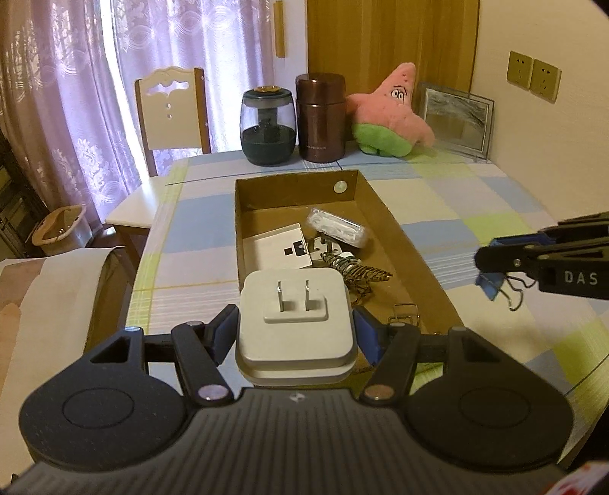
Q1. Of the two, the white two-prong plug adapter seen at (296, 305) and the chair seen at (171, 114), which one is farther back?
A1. The chair.

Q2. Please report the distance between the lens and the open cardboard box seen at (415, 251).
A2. 32.3 cm.

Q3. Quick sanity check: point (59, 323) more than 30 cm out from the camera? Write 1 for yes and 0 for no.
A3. 1

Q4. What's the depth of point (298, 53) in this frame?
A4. 61.6 cm.

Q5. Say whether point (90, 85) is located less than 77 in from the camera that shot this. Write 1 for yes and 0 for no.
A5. 1

